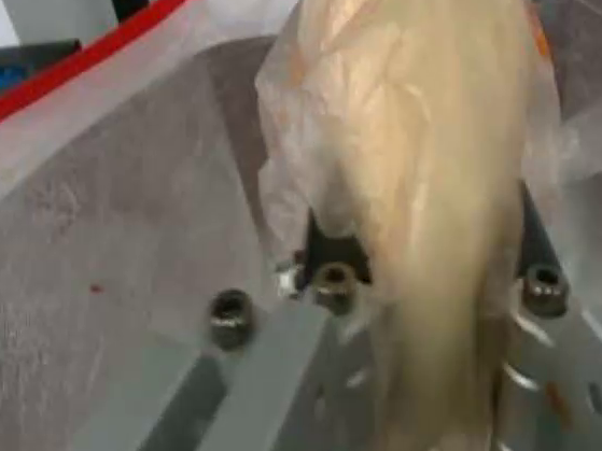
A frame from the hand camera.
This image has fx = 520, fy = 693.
[request] Is pixel 46,168 more remote from the camera than pixel 195,184? True or false?
[reply] False.
[request] Compute the depth of pixel 92,151 in camera coordinates. I need it in millimeters.
[reply] About 265 mm.
[request] Looking at this photo, what's the depth of pixel 156,158? I need it in millimeters.
[reply] About 287 mm.
[request] From the camera, how far is pixel 221,50? I need it in millimeters.
[reply] About 277 mm.
[request] Distance of pixel 142,29 from the lens? I need it in millimeters.
[reply] About 256 mm.
[request] How far apart, point to point, are pixel 221,50 and pixel 194,10? I need it in millimeters.
[reply] About 20 mm.
